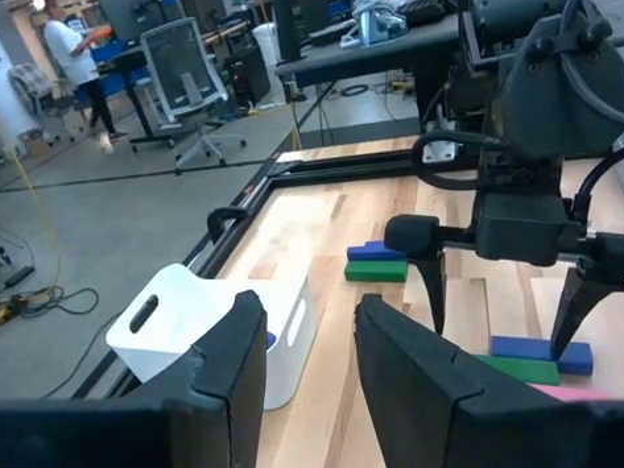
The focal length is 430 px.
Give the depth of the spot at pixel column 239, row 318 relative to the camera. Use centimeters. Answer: 8.8
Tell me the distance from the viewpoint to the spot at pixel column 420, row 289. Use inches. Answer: 19.9
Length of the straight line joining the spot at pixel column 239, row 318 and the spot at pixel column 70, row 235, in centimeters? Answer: 351.4
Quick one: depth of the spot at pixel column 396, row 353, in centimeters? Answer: 7.7
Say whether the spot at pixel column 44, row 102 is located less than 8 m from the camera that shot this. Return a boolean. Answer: True
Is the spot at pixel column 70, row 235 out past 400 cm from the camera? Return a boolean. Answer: False
